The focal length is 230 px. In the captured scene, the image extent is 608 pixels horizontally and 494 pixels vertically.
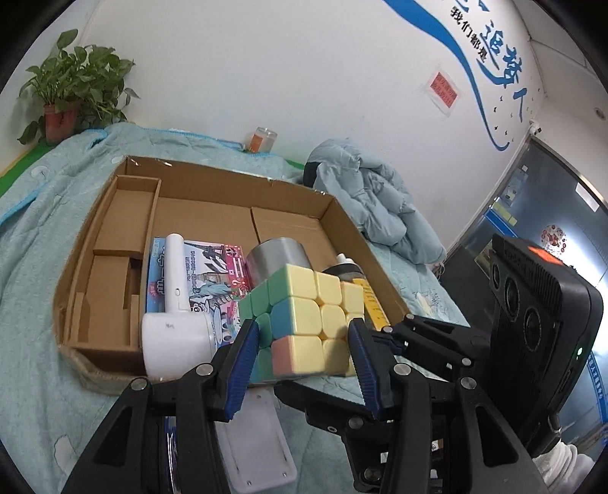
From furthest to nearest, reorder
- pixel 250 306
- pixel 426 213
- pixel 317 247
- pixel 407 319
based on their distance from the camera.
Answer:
pixel 426 213, pixel 317 247, pixel 407 319, pixel 250 306

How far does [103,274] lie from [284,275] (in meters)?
0.230

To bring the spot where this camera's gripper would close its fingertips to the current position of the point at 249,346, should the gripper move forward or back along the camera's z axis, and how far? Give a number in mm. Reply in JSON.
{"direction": "back", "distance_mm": 28}

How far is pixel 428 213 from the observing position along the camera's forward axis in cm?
163.3

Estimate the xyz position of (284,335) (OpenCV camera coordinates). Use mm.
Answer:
(-9, 34, 108)

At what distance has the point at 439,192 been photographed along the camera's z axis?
1.480 meters

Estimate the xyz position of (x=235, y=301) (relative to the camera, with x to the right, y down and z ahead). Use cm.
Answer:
(-8.0, 4.4, 26.3)

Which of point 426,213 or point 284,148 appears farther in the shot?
point 426,213

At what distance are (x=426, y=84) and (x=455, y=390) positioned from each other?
1365mm

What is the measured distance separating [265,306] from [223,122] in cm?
87.7

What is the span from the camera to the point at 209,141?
66.2 cm

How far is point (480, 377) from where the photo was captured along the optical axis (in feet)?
0.340

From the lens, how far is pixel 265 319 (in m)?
0.124

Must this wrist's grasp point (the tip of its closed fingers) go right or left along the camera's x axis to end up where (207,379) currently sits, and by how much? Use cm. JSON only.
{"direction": "left", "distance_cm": 3.4}

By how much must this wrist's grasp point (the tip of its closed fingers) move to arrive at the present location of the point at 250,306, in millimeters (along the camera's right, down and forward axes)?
(-33, -8, 10)

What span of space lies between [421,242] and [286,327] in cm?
62.5

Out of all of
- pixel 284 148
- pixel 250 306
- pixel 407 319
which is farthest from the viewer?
pixel 284 148

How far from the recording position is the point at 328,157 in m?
0.614

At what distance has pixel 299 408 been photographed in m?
0.110

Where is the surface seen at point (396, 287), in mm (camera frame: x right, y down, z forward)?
(216, 54, 511)

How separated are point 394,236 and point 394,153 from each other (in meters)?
0.763

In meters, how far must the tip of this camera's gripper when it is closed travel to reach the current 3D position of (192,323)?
0.094

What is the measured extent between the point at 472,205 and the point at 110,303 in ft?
8.277

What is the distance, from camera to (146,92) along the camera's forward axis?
20.18 inches

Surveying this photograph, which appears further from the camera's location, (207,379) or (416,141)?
(416,141)

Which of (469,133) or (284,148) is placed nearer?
(284,148)

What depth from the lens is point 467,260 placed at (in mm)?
2126
